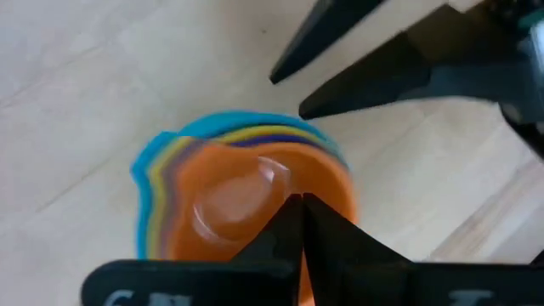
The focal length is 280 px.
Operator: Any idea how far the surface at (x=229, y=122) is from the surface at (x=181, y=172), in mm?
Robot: 37 mm
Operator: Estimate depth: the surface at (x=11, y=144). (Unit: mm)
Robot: 123 mm
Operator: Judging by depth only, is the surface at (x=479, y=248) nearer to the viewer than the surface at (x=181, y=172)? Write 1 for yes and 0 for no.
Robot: 0
